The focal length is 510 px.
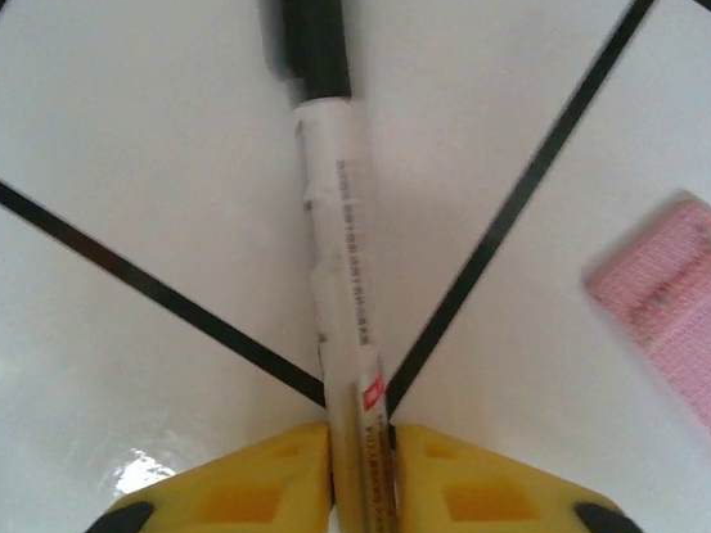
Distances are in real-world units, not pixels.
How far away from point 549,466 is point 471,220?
49 millimetres

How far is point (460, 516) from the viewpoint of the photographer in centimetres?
7.3

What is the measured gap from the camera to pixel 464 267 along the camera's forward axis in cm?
9.4

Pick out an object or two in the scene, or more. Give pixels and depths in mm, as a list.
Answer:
- pen [336,212]: 80 mm

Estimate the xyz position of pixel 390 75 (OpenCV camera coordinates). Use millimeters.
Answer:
(6, -35, 92)

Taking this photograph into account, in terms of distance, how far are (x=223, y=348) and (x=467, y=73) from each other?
0.068 metres

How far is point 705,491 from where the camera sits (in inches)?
3.81

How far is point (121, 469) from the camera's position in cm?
9.5

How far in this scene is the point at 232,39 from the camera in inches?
3.61

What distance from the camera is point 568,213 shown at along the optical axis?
0.309 ft

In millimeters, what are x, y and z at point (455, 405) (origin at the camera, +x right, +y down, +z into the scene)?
(19, 26, 95)

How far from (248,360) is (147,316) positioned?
0.020 metres

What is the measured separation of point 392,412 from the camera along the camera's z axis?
9.5 cm

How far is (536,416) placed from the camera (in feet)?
0.314

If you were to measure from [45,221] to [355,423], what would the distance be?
6.7 centimetres
